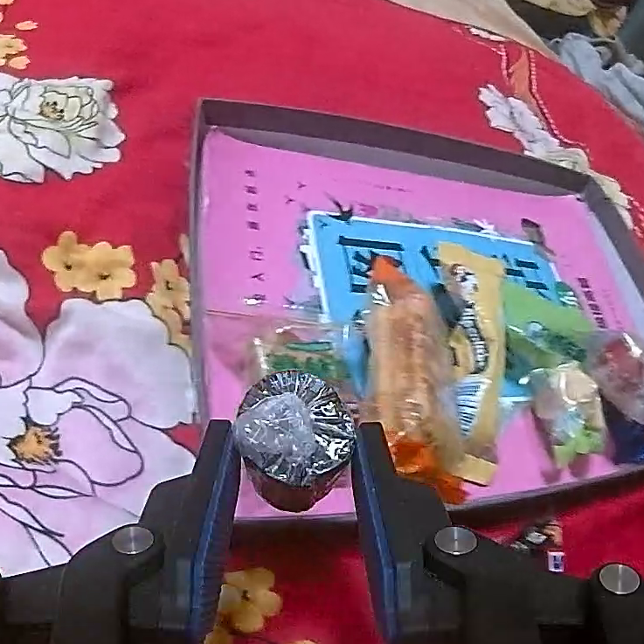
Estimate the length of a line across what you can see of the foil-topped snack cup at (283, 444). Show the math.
Physical size ~ 2.5 cm
Edge pixels: (244, 467), (346, 408)
Size in the image = sqrt((346 - 244)**2 + (467 - 408)**2) = 118 px
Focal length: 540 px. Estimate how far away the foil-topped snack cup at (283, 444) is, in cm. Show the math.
Depth = focal length * physical size / size in the image = 540 * 2.5 / 118 = 11.4 cm
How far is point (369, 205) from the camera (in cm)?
31.1
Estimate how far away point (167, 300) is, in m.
0.229
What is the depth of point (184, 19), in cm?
39.8
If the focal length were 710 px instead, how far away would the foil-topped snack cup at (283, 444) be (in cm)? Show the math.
Depth = focal length * physical size / size in the image = 710 * 2.5 / 118 = 15.0 cm
